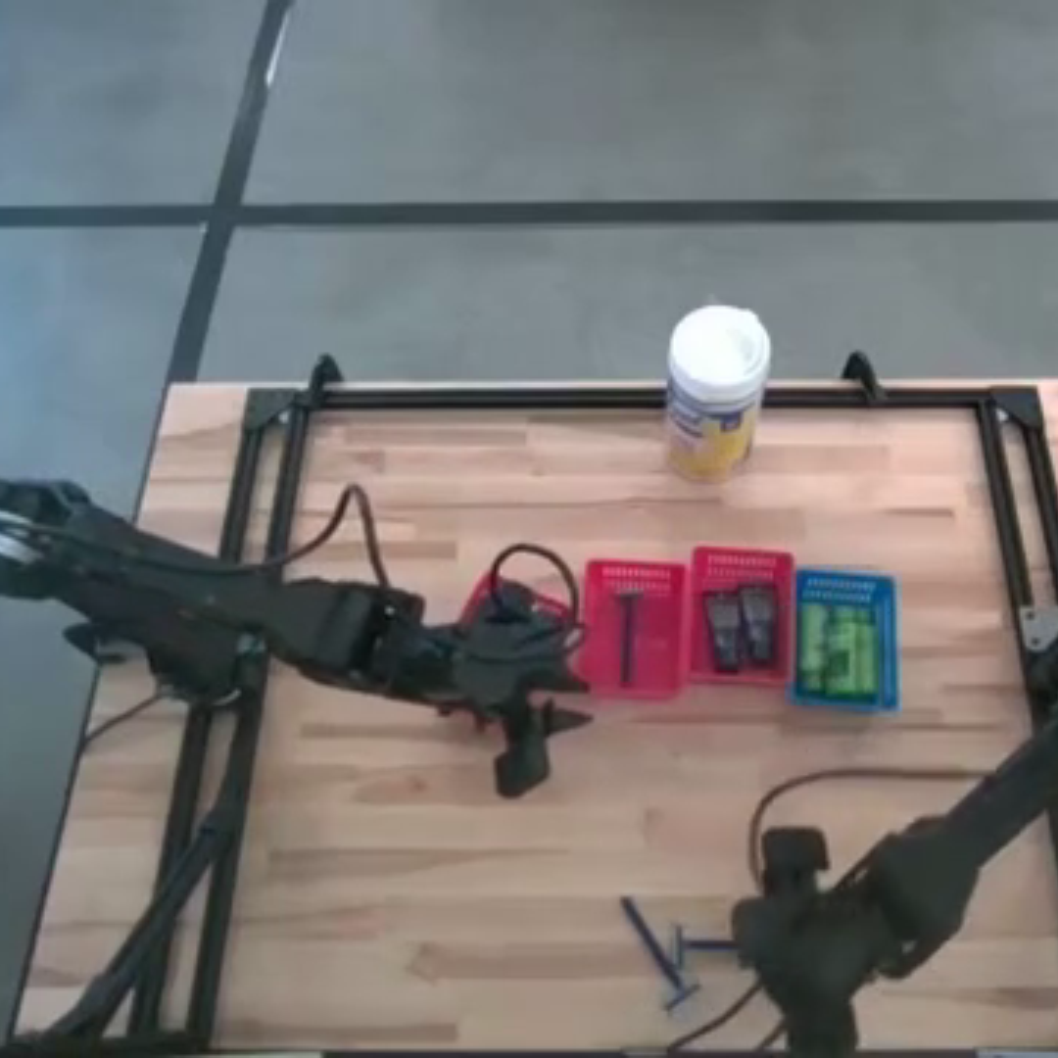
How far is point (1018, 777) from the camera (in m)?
0.655
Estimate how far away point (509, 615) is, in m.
0.779
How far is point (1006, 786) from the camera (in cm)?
65.9
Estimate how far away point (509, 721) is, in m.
0.794
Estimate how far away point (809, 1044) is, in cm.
77.2
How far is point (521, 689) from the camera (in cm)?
76.8
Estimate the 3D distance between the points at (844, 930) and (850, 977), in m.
0.033
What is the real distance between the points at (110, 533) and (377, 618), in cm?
19.6
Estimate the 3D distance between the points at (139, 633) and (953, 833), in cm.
69.4
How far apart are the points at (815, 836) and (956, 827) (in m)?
0.220
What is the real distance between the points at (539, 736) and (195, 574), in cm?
29.2
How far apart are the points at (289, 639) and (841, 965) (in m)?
0.472
